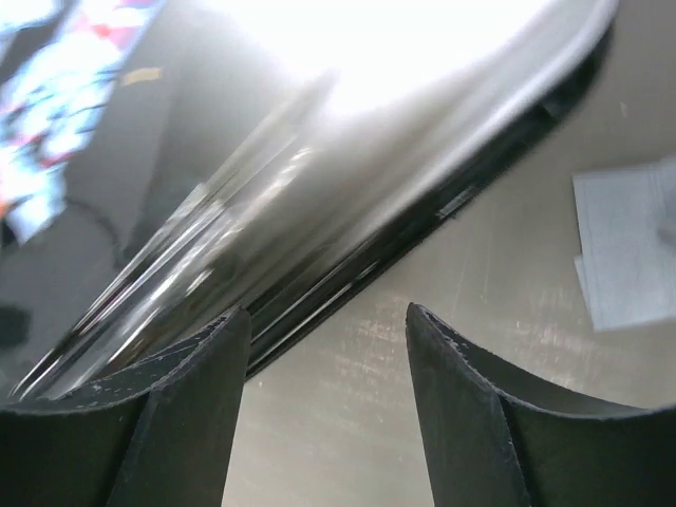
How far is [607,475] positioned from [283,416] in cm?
35.5

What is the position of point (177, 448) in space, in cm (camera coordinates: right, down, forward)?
(-3.1, 3.7, 8.0)

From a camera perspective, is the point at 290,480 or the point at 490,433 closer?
the point at 490,433

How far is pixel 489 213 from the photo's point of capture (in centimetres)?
32.8

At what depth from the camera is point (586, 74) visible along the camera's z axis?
0.311 m

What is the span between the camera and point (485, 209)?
1.079ft

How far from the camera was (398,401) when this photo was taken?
0.344 metres

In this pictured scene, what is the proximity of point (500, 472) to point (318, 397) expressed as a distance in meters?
0.311

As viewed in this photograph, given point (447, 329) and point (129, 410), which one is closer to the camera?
point (129, 410)

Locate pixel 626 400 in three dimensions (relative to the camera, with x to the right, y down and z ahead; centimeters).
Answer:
(21.2, 10.5, 30.0)

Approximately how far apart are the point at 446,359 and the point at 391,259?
250 millimetres

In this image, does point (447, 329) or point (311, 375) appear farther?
point (311, 375)

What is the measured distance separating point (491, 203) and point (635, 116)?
118 mm

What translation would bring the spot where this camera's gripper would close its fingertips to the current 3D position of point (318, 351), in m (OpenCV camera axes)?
(-0.013, 0.062, 0.214)

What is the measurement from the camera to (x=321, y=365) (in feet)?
1.190

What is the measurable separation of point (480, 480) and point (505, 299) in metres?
0.268

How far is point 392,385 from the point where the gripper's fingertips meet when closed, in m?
0.221

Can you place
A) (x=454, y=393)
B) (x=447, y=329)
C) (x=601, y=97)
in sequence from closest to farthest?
(x=454, y=393), (x=447, y=329), (x=601, y=97)

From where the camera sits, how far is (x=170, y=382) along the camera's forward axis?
0.080 metres

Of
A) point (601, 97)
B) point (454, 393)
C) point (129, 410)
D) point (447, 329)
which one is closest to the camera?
point (129, 410)

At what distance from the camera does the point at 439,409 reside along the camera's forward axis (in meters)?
0.105

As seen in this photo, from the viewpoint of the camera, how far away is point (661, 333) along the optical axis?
0.295 metres

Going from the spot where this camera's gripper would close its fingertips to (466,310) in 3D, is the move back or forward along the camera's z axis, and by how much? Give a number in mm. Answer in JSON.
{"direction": "forward", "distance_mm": 182}

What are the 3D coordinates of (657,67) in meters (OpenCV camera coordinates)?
(0.234, -0.139, 0.300)

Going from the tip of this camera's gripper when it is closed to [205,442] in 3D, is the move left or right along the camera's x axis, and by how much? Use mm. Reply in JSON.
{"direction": "left", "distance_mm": 27}

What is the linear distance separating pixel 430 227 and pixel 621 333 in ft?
0.525

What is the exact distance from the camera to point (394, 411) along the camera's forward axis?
0.345 meters
